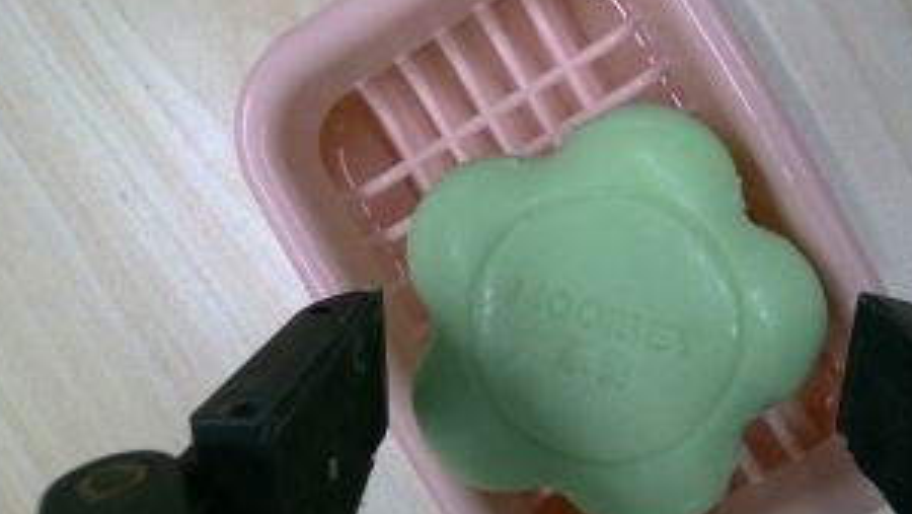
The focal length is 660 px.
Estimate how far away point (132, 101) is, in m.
0.151
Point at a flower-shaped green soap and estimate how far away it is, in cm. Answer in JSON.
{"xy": [624, 305], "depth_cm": 9.3}
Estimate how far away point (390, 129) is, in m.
0.129
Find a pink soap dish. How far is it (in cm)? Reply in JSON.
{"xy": [548, 19], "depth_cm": 12.9}
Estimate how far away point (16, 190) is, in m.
0.155
